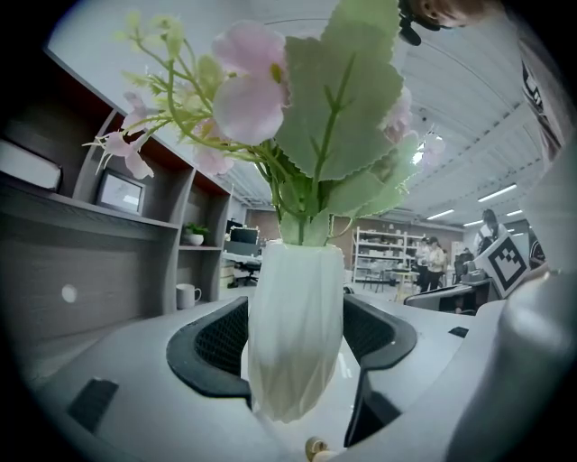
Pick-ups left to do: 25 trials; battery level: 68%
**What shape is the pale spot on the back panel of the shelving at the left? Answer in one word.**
Round

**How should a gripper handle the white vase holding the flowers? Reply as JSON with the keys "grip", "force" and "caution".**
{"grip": "around the sides of the body", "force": "gentle but firm", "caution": "keep it upright and avoid crushing the flowers"}

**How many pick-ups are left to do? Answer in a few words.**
25 trials

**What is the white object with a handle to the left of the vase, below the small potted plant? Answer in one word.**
Mug

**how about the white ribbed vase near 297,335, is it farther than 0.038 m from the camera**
yes

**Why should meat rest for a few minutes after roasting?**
Resting helps the meat keep its juices when it is cut.

